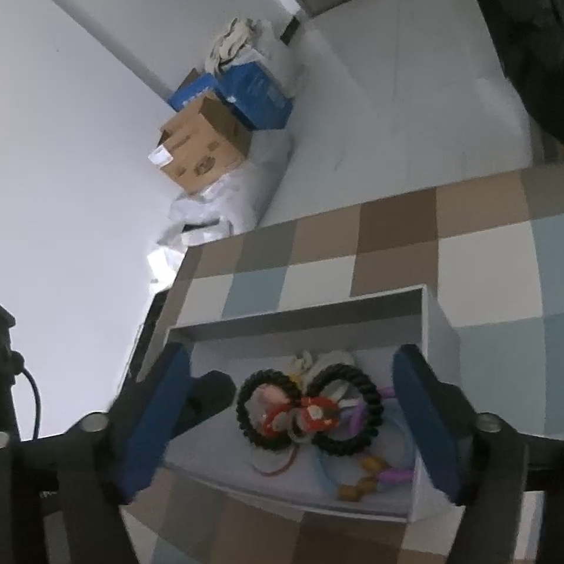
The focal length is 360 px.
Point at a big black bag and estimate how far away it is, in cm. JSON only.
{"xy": [558, 16], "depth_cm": 20.0}
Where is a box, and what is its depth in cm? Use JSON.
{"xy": [205, 143], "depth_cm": 106.6}
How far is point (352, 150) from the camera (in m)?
1.04
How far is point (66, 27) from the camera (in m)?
0.90
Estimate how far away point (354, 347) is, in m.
0.21
